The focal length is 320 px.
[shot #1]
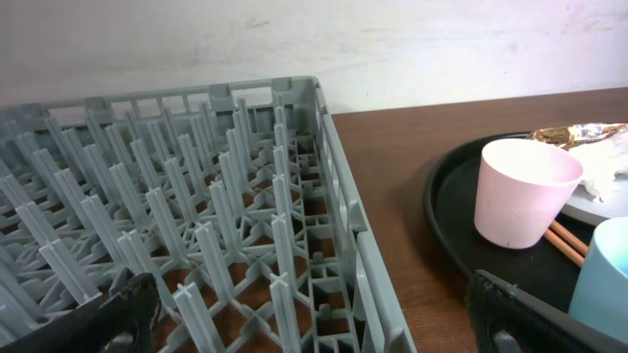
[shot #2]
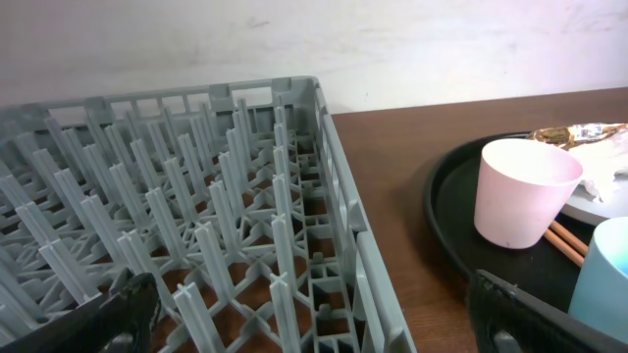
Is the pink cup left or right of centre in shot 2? right
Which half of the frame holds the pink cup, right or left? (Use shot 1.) right
